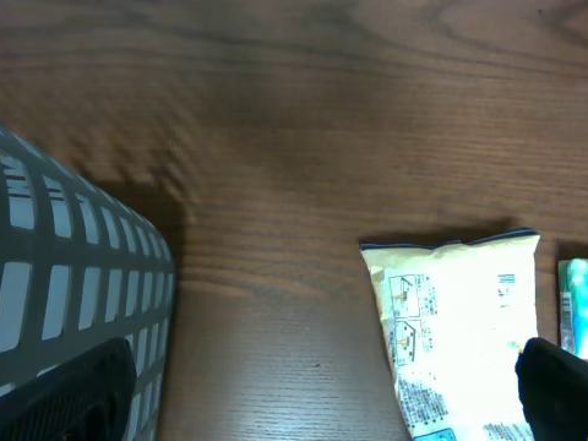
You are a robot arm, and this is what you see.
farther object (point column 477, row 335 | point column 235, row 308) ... Point column 235, row 308.
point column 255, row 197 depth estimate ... 33.7 cm.
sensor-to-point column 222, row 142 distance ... 34.6 cm.
